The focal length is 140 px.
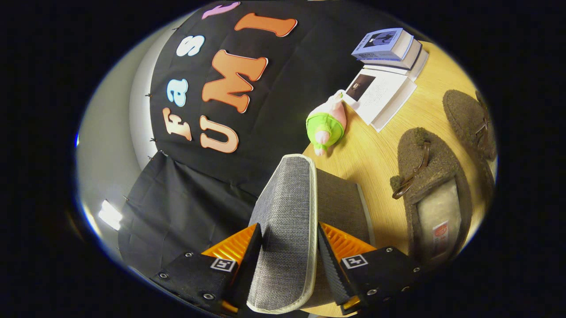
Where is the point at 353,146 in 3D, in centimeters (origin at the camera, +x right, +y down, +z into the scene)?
(17.5, -5.5, 35.5)

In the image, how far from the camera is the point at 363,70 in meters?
0.342

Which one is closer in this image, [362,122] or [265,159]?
[362,122]

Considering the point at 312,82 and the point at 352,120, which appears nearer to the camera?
the point at 352,120

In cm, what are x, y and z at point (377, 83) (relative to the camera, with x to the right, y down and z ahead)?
(22.8, -23.7, 25.5)

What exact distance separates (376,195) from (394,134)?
14.0 centimetres

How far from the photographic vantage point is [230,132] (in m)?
0.809

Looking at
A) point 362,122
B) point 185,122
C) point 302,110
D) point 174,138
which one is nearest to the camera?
point 362,122

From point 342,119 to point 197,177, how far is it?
1.181 m

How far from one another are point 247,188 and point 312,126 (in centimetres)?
96.6

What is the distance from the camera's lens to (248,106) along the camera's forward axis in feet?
2.225

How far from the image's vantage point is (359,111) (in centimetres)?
31.6

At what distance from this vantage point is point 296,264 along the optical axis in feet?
0.307

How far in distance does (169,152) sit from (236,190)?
792mm

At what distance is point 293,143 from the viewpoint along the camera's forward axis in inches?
31.82

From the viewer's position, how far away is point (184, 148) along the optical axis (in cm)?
95.9

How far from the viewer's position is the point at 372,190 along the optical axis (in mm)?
232

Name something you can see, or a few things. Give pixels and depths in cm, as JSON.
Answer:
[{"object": "box", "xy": [338, 199], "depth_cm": 19.6}, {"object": "light wooden worktop", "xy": [376, 154], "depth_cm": 26.0}]
